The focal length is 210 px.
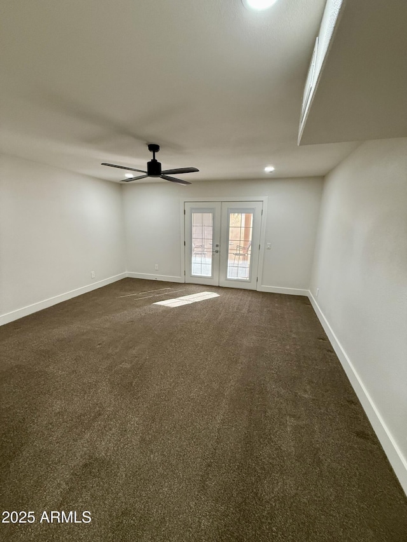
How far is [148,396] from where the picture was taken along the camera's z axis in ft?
6.06

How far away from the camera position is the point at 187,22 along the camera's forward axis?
97 centimetres

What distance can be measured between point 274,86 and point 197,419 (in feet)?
8.05

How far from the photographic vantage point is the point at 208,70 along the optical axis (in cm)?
127

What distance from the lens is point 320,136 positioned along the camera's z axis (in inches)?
60.1

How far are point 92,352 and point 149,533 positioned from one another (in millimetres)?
1765

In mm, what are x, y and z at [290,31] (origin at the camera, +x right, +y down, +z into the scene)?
(416, -1142, 1006)

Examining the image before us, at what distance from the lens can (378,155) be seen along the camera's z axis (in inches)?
75.3

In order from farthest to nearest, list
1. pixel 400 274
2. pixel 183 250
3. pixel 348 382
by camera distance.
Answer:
pixel 183 250 → pixel 348 382 → pixel 400 274

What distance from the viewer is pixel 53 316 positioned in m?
3.36

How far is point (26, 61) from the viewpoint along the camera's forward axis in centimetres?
121

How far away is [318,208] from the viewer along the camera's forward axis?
4082mm

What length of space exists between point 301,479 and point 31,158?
4664mm

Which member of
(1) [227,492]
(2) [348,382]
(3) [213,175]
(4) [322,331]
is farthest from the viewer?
(3) [213,175]

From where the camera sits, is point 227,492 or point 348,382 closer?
point 227,492

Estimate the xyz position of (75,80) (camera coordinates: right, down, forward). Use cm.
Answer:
(-82, -123, 136)

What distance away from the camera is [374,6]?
591mm

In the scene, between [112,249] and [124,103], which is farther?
[112,249]

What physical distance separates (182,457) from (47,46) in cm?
250

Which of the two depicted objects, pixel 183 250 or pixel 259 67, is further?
pixel 183 250

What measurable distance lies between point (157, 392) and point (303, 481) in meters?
1.20

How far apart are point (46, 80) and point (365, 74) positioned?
1806 millimetres

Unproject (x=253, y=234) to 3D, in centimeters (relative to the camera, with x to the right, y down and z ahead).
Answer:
(108, -78, 456)
